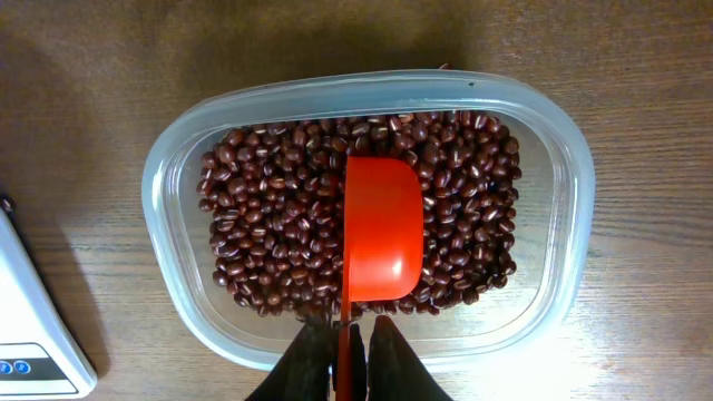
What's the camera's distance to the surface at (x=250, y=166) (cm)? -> around 15.0 cm
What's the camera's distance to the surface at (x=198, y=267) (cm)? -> around 15.4 cm
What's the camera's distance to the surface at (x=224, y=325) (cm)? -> around 16.1 cm
